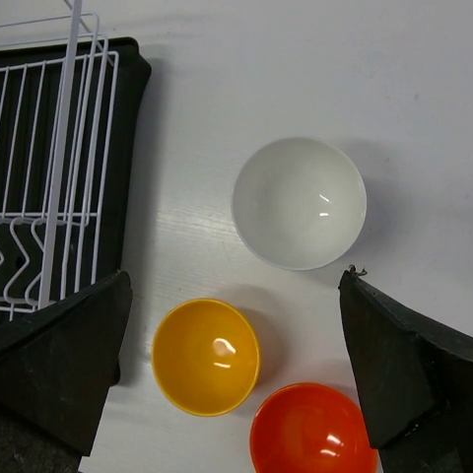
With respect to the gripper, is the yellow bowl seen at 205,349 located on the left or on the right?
left
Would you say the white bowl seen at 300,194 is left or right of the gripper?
right
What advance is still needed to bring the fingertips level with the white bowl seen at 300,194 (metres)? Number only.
0.206
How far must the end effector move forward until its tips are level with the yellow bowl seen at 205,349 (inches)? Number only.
3.5
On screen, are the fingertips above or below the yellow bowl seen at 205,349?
above
